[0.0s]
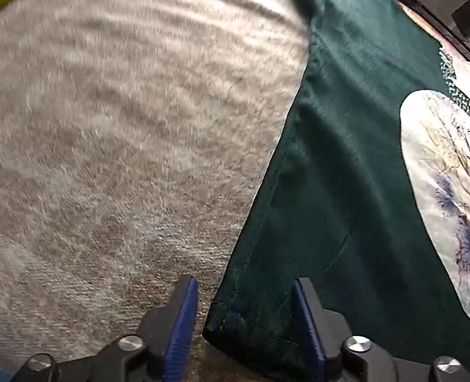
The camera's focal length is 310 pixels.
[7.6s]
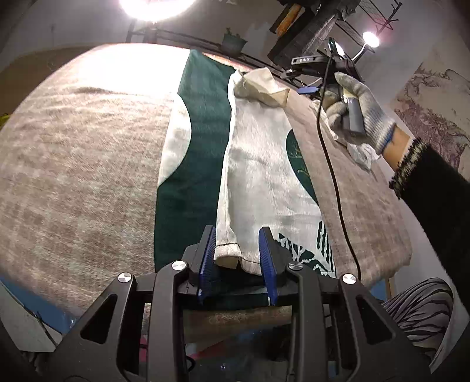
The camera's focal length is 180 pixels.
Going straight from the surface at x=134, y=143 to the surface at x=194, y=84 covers 19.3 centimetres.
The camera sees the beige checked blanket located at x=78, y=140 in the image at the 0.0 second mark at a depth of 13.7 centimetres.
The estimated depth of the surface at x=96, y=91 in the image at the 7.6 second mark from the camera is 20.8 centimetres.
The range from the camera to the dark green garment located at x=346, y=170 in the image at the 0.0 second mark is 17.5 centimetres.
